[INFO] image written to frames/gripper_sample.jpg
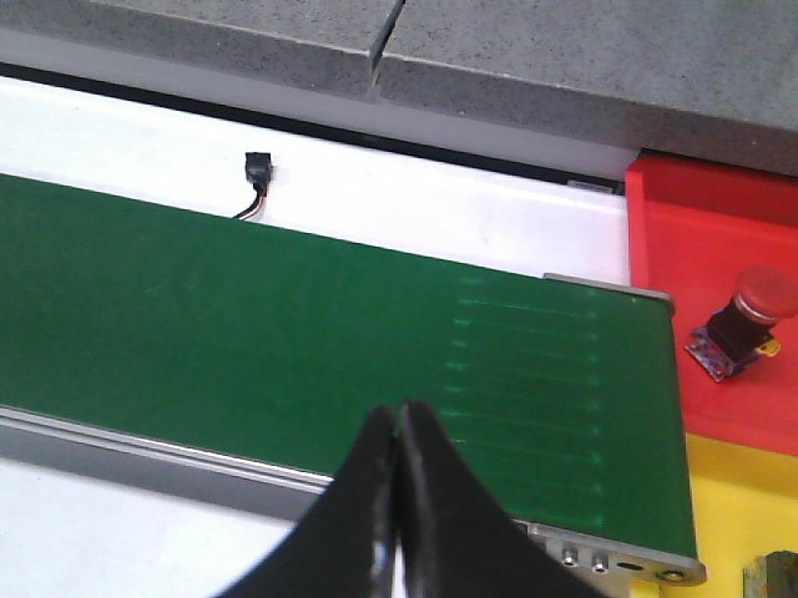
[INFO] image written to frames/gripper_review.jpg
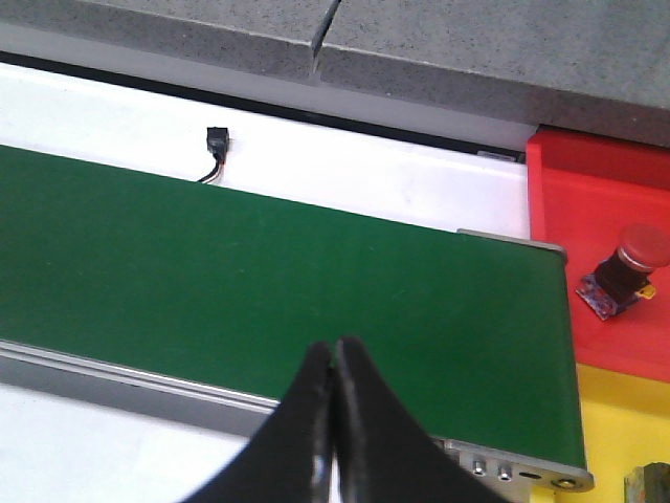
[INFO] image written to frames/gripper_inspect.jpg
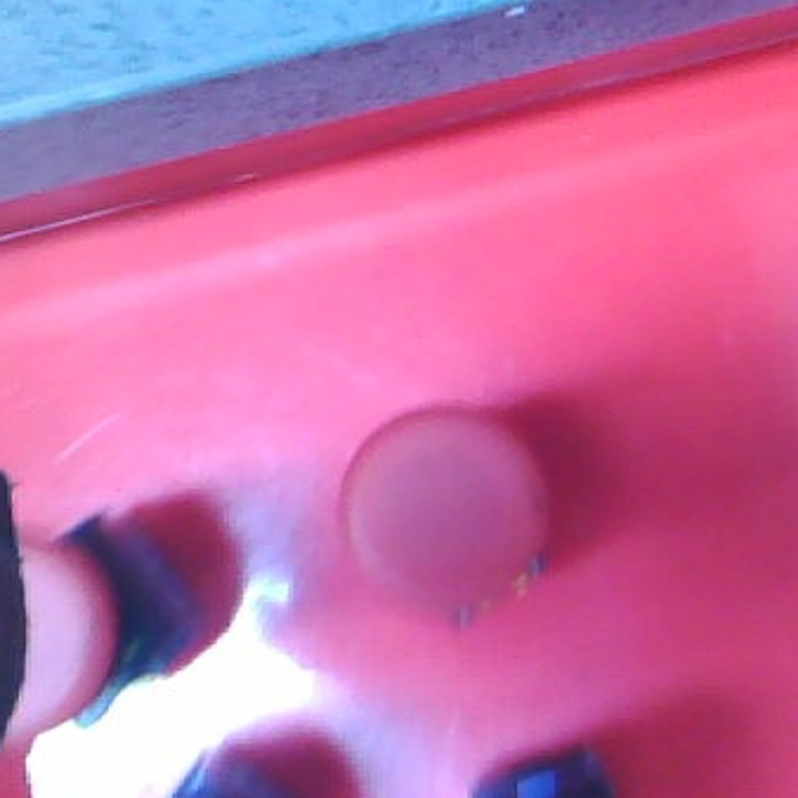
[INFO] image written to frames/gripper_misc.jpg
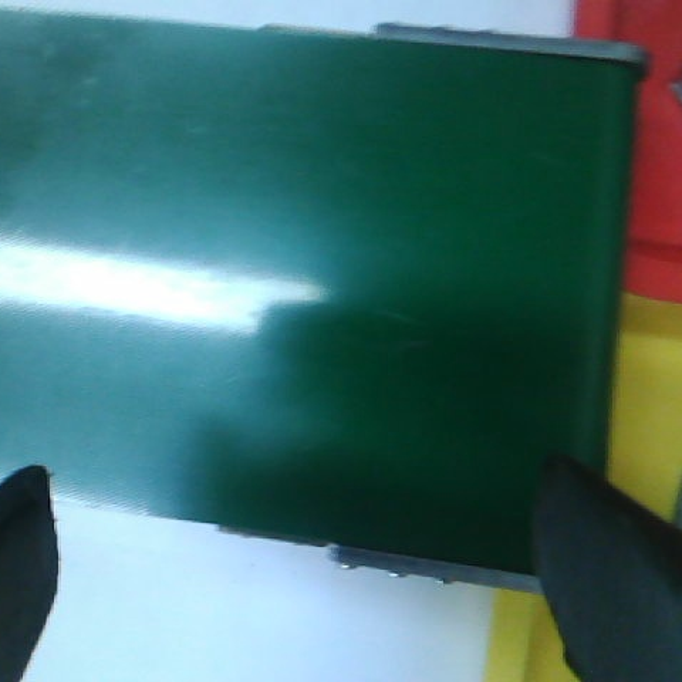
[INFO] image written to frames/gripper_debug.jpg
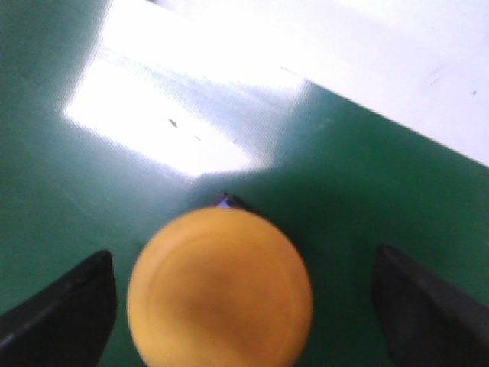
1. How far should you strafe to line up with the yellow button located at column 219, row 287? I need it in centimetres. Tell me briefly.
Just about 0.8cm left.
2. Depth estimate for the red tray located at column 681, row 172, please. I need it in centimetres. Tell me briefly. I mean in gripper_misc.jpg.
Close to 26.5cm.
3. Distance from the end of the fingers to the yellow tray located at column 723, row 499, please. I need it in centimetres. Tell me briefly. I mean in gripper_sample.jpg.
Close to 32.1cm.
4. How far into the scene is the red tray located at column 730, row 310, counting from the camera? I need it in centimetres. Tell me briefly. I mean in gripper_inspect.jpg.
That's 29.5cm.
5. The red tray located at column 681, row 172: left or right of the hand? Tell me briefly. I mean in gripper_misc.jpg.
Right, no doubt.
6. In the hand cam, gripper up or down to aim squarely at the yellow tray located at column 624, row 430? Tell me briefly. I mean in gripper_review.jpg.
Down in the wrist-cam view.
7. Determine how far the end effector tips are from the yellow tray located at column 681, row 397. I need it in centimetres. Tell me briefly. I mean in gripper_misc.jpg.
It's 20.4cm.
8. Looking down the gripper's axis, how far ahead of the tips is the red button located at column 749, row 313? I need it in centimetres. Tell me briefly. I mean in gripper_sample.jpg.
Close to 24.4cm.
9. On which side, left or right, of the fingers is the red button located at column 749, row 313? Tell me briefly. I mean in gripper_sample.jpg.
Looks like right.
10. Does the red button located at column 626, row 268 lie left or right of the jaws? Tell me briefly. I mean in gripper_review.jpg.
Easy: right.
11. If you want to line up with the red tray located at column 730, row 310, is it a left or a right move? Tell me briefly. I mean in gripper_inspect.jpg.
My answer: right.
